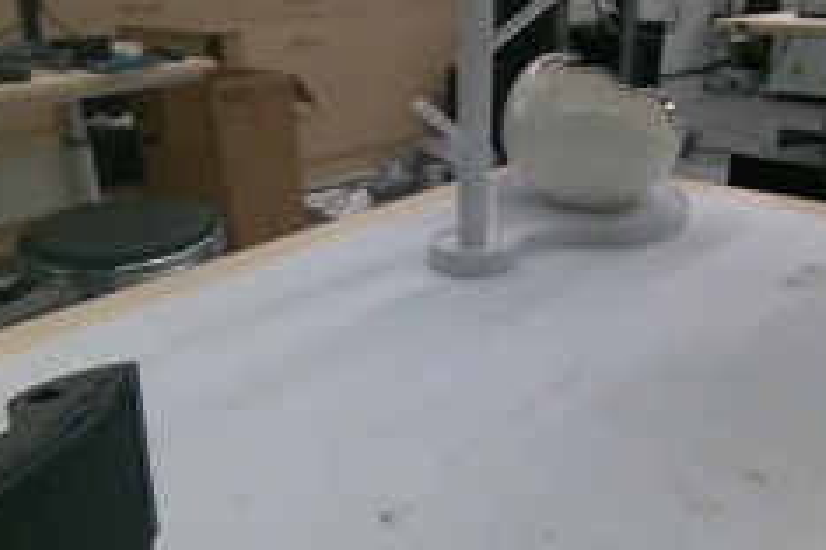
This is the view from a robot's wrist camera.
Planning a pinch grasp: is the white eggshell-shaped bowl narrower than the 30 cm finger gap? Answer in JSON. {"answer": true}
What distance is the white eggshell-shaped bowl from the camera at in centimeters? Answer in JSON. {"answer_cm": 52.3}
